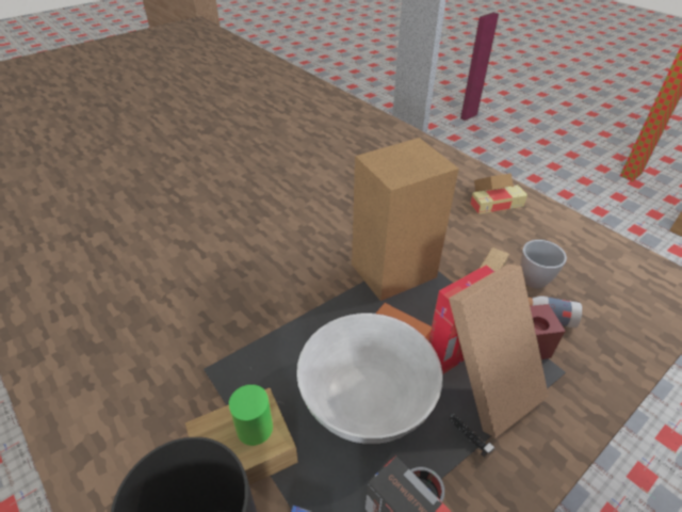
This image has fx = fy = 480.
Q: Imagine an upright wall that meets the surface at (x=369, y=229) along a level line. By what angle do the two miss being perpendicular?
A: About 90°.
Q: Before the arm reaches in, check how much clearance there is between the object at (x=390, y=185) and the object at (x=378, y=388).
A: About 9.5 cm.
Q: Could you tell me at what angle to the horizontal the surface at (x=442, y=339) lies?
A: About 89°.
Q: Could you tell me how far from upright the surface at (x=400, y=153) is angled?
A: About 90°.
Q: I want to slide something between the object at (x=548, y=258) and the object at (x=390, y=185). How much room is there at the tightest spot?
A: About 14.3 cm.
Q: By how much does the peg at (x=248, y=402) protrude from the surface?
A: About 6.4 cm.
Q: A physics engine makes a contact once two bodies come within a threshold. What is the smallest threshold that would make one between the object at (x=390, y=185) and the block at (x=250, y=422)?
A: About 25.9 cm.
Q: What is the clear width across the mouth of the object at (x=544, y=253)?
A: About 6.7 cm.
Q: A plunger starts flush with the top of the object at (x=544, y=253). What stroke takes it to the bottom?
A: About 6.1 cm.
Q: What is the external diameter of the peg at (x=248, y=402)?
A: About 4.7 cm.
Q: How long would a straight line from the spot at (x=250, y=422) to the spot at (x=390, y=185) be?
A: About 36.6 cm.
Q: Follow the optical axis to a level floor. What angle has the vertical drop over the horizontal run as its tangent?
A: About 43°.
